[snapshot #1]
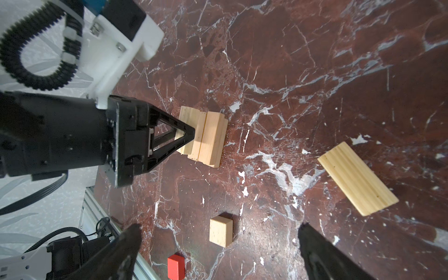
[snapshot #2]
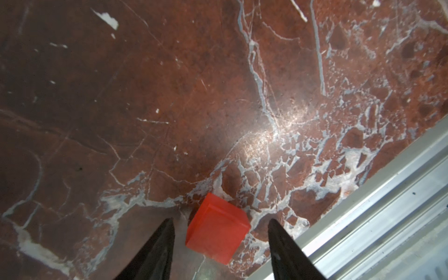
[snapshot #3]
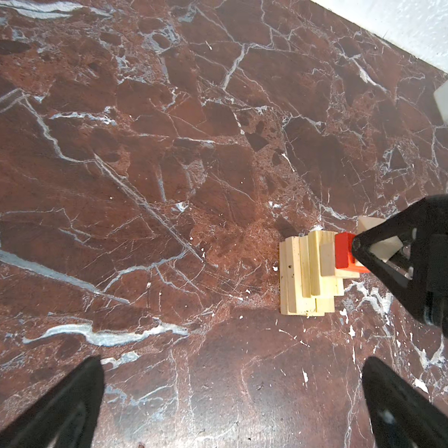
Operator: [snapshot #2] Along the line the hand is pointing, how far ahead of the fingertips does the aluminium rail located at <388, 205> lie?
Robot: 1.0 in forward.
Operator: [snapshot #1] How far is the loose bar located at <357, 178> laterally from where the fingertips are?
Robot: It's 5.3 in to the right.
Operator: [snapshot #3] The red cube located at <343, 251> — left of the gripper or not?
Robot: Nope.
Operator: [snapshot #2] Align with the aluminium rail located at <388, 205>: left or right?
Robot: Easy: right.
